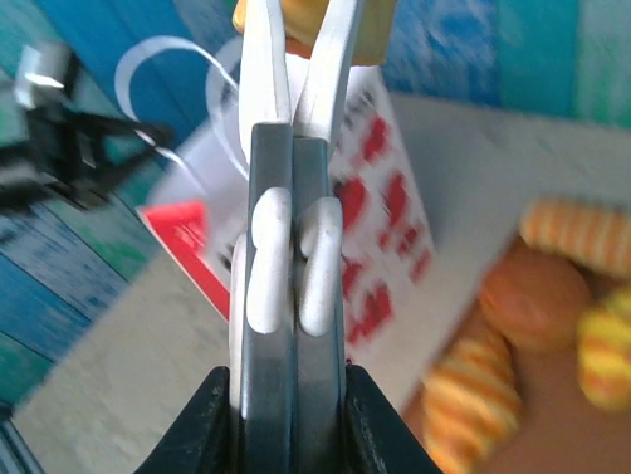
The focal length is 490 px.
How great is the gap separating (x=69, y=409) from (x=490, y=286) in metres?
0.53

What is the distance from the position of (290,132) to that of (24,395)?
0.79 meters

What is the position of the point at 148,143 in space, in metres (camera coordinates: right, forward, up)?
(-0.138, 0.398, 0.077)

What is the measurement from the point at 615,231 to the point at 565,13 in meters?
0.25

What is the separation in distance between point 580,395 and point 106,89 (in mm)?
646

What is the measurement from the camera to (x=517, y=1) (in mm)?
571

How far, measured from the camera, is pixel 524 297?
45.7 centimetres

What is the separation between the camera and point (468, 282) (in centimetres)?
54.1

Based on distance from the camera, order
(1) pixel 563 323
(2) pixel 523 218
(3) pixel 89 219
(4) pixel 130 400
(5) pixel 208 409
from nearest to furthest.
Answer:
(5) pixel 208 409 < (1) pixel 563 323 < (2) pixel 523 218 < (4) pixel 130 400 < (3) pixel 89 219

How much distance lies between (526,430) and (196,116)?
2.025 ft

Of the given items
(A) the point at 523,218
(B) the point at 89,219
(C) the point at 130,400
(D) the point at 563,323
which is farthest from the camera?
(B) the point at 89,219

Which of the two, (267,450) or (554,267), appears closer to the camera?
(267,450)

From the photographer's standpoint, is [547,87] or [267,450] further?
[547,87]

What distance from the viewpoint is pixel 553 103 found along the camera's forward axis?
2.114 feet

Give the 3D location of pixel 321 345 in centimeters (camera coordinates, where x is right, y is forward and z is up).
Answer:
(0.1, 8.6, -1.9)

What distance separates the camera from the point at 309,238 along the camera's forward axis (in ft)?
0.29

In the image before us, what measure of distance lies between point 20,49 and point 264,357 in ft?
2.06

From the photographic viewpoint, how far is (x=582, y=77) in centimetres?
59.5

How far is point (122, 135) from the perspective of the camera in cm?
40.1

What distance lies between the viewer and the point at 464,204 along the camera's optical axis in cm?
60.4

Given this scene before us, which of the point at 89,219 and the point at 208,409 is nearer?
the point at 208,409

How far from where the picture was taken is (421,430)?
1.511 feet

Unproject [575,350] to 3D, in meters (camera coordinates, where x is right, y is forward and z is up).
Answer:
(0.233, 0.461, -0.102)
